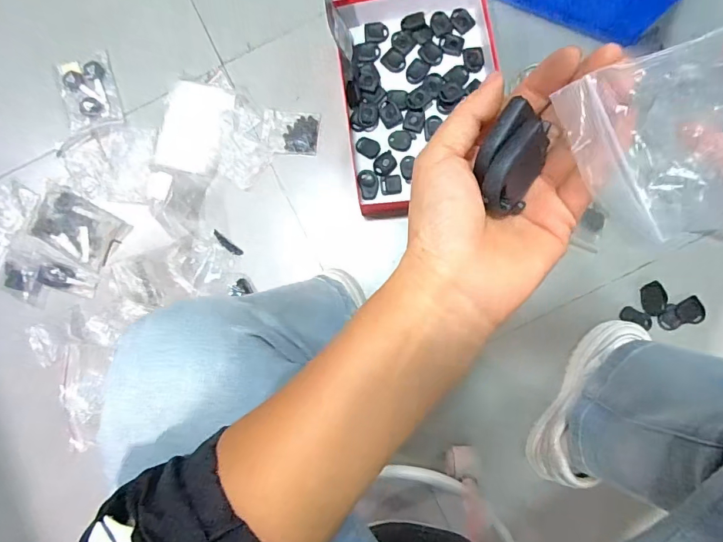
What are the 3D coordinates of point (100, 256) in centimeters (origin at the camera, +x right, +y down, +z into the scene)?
(-41.6, -2.3, 70.6)

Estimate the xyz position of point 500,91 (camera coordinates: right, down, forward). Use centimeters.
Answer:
(6.3, -8.1, 19.7)

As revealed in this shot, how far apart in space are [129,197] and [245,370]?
58.6 centimetres

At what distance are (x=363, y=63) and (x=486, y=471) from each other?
0.653m

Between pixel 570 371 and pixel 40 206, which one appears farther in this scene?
pixel 40 206

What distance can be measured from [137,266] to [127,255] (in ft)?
0.084

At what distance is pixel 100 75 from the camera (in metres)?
0.735

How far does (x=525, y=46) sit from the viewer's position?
2.270 feet

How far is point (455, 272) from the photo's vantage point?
0.180 metres

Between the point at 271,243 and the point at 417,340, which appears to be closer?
the point at 417,340

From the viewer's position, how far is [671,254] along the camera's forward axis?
62.5 centimetres

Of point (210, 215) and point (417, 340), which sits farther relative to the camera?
point (210, 215)

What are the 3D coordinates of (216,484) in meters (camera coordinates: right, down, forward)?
(-0.061, 0.091, 0.185)

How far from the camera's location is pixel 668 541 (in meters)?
0.297

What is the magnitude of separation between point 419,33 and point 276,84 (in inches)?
9.61

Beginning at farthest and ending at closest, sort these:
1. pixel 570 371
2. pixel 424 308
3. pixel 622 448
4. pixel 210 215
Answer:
pixel 210 215 → pixel 570 371 → pixel 622 448 → pixel 424 308

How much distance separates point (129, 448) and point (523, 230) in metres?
0.223

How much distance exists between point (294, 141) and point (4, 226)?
0.492 m

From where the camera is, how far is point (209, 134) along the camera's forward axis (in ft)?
2.295

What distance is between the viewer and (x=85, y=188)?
0.716 metres

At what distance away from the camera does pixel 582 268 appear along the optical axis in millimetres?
661

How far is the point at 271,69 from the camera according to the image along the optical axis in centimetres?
71.8

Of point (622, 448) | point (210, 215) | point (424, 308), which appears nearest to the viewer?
point (424, 308)
